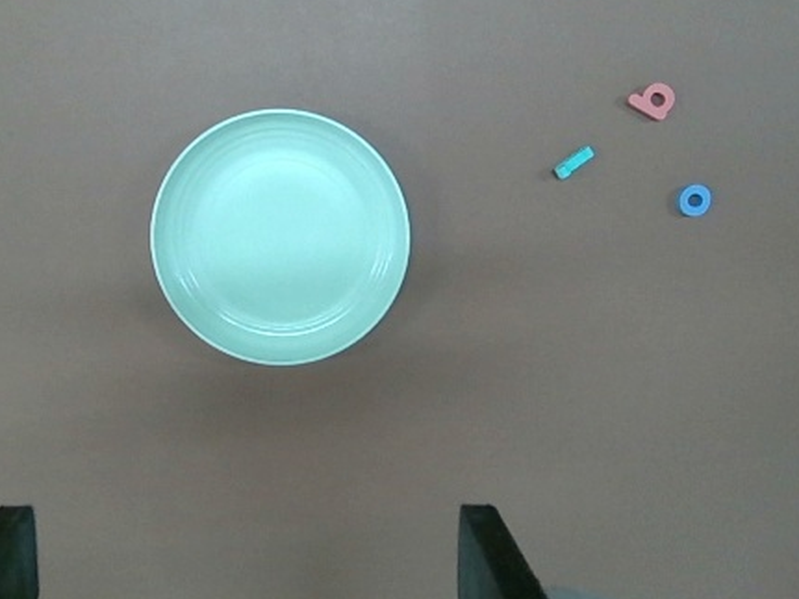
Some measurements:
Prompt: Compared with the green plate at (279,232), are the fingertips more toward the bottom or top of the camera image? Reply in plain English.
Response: The fingertips are nearer the bottom of the camera image than the green plate at (279,232).

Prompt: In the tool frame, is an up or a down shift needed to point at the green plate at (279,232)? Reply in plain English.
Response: To aim directly at the green plate at (279,232), the end effector must shift, in its own frame, up.

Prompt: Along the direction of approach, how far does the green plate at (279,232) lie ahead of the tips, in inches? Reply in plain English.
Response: Along where the gripper points, the separation between its tips and the green plate at (279,232) is 16.0 in.

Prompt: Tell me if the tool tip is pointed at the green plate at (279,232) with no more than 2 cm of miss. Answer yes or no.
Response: no

